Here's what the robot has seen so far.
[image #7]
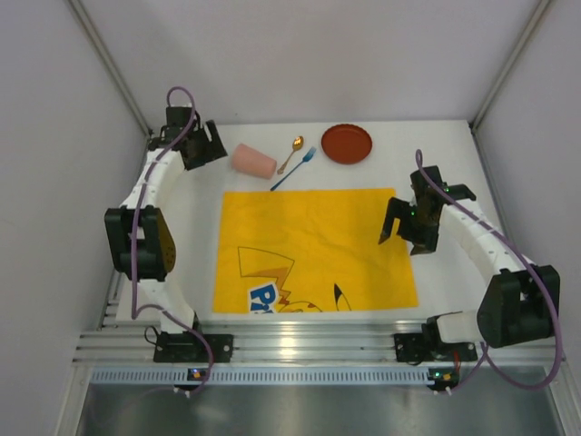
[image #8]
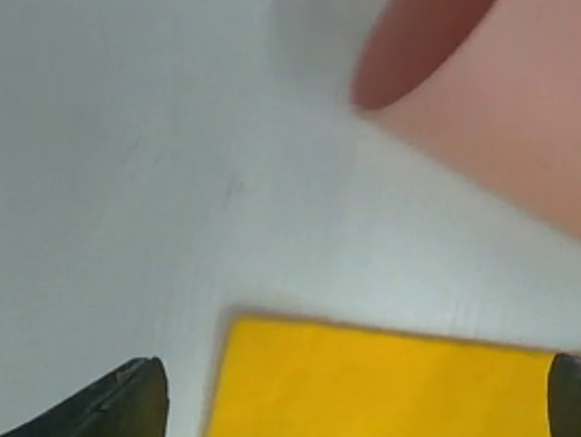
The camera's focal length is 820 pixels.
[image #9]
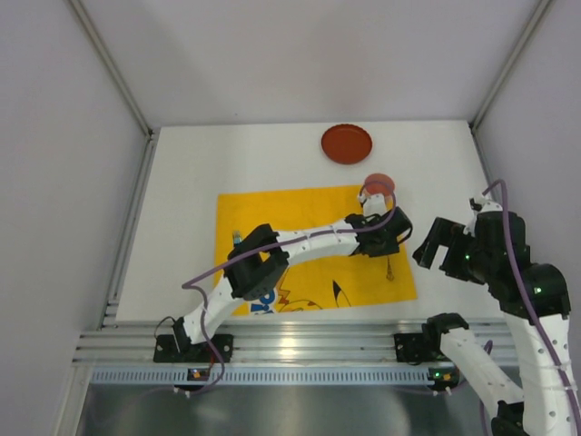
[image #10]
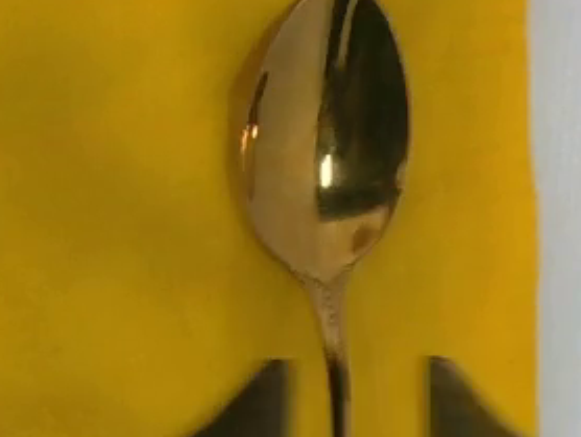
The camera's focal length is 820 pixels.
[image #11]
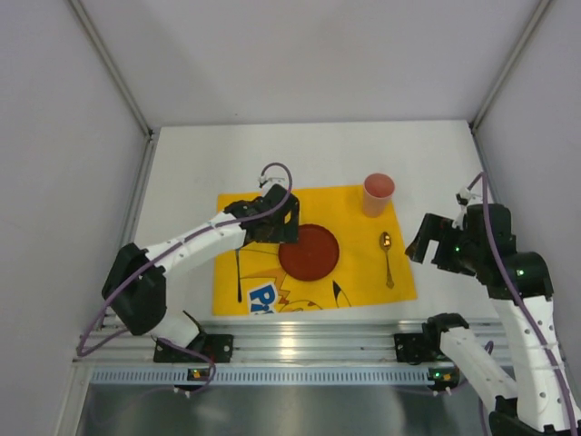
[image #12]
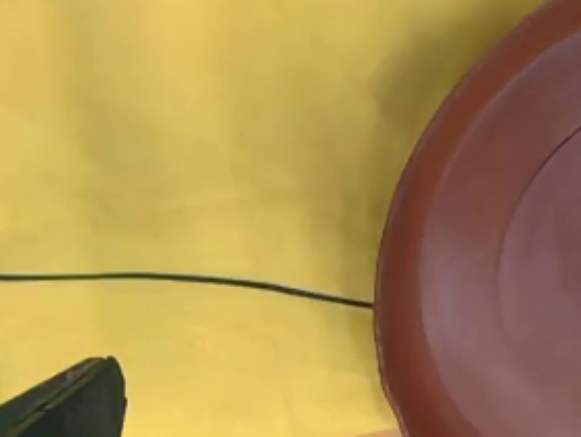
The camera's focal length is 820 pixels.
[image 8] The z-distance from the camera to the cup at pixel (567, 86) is 22.5 centimetres.
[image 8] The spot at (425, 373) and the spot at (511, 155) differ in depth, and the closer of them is the spot at (511, 155).
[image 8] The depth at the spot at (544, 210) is 27.1 centimetres.
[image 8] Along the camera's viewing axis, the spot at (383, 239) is 30.5 centimetres out.
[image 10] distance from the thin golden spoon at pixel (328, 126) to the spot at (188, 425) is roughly 6.9 centimetres
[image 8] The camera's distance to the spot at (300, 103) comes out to 29.6 centimetres.
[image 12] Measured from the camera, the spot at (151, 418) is 24.7 centimetres away.
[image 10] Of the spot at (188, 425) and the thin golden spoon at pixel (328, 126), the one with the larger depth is the spot at (188, 425).
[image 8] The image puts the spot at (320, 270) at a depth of 30.2 centimetres.
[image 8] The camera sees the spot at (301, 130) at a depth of 29.7 centimetres.
